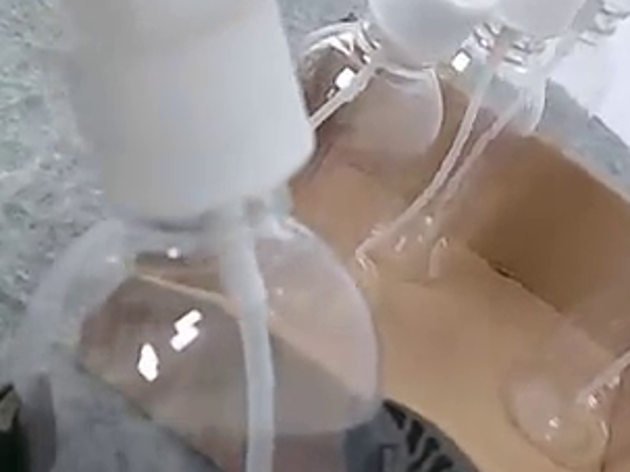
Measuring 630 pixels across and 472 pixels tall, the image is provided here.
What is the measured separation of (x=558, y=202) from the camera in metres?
0.324

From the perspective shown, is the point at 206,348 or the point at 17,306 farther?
the point at 17,306

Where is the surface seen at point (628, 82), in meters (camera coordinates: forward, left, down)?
(0.463, -0.147, -0.073)

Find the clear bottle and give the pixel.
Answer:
(202, 346)

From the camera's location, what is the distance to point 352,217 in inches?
11.69

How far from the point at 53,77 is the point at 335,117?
124mm

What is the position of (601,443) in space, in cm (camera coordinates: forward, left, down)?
(31.5, -9.1, 6.7)

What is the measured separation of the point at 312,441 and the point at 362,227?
189 millimetres

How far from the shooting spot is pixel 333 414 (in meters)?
0.117

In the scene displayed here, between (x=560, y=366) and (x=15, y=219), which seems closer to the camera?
(x=15, y=219)

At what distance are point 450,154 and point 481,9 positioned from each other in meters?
0.089

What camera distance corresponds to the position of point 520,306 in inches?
13.33

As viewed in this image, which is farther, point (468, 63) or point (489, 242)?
point (489, 242)

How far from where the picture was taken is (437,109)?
0.221 metres

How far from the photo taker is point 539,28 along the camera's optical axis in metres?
0.225

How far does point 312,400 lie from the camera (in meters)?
0.114

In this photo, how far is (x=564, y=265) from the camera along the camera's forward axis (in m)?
0.336
